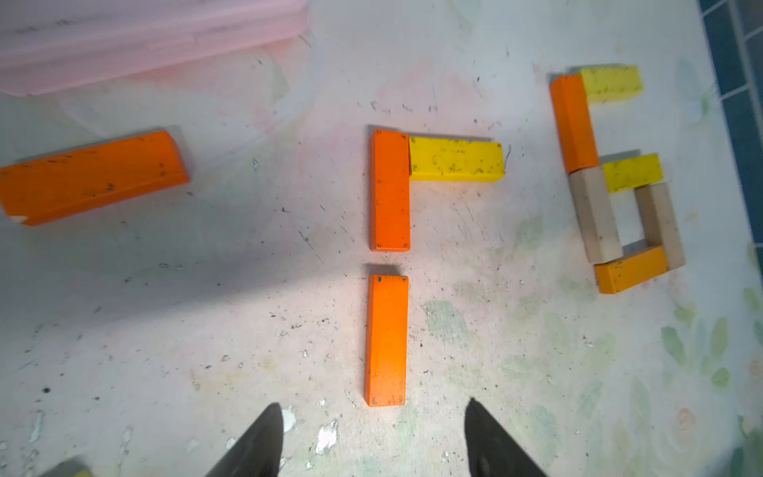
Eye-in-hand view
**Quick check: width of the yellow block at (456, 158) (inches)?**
1.3 inches.

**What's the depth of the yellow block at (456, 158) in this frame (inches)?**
8.7 inches.

